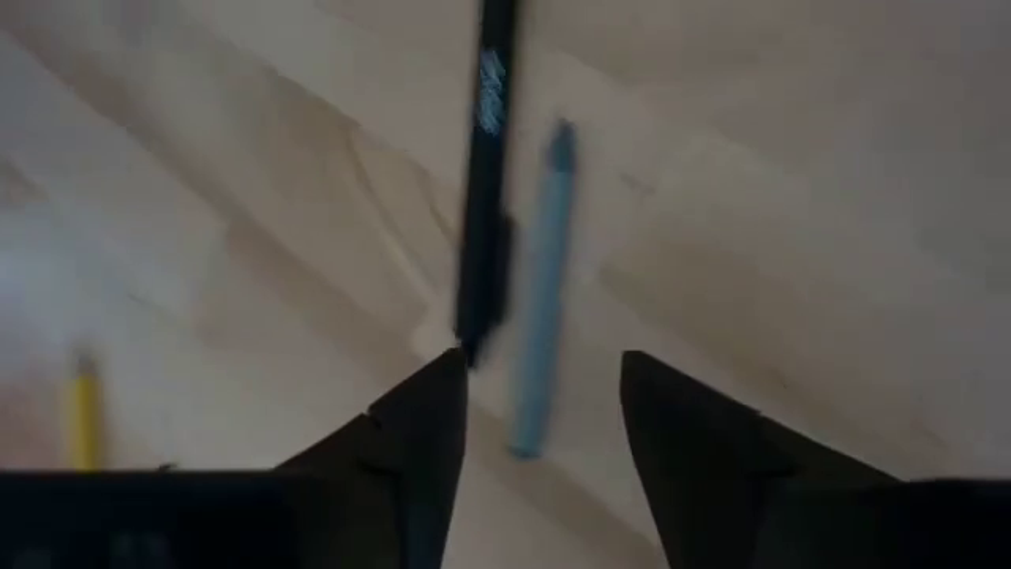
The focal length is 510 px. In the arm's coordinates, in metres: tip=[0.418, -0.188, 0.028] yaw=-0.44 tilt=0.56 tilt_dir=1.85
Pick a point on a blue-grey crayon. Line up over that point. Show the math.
Blue-grey crayon: at (548, 244)
Going straight down, the gripper lands at: (592, 365)
Error right in the picture ≈ -0.011 m
Error up in the picture ≈ 0.033 m
Picture right, in the arm's axes = (cos(yaw), sin(yaw)) = (cos(-0.44), sin(-0.44)) = (0.905, -0.426)
Picture up, in the arm's axes = (-sin(yaw), cos(yaw)) = (0.426, 0.905)
Move = error right × picture right + error up × picture up = -0.011 × (0.905, -0.426) + 0.033 × (0.426, 0.905) = (0.004, 0.035) m
Target = tip + move = (0.418, -0.188) + (0.004, 0.035) = (0.422, -0.153) m
Length of the move = √(0.004² + 0.035²) = 0.035 m
Lined up already (within 0.02 m)? 0.035 ≥ 0.02, so no
